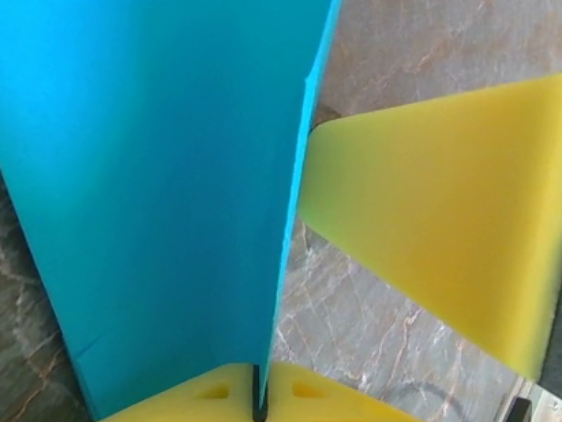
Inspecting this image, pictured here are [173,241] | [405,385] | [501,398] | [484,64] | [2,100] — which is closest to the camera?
[2,100]

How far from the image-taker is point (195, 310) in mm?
90

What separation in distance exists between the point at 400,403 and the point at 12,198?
173 mm

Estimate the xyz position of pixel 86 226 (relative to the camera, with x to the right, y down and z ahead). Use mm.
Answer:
(-27, 2, 74)

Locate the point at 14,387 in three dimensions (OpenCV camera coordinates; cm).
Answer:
(-3.6, 2.4, 7.1)

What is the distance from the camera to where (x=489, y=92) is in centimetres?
6.4

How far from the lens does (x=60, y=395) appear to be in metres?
0.078

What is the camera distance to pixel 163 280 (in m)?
0.085

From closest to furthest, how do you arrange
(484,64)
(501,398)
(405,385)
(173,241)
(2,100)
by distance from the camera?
(2,100)
(173,241)
(405,385)
(484,64)
(501,398)

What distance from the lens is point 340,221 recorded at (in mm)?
81

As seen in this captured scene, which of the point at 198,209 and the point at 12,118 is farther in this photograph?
the point at 198,209

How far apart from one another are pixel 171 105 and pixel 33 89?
21 mm

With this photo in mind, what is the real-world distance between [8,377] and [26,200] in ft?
0.080

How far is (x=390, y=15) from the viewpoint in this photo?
0.508ft

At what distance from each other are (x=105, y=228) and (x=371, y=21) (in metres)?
0.101

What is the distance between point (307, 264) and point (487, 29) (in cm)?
16.6

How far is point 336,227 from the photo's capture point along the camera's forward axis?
8.1 centimetres

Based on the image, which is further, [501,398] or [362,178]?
[501,398]

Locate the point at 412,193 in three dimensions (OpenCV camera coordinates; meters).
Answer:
(0.017, -0.002, 0.071)

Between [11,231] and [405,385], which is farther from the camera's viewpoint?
[405,385]

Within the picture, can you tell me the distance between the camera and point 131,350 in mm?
83

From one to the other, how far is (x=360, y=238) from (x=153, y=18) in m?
0.044

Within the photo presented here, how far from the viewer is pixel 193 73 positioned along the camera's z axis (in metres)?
0.082
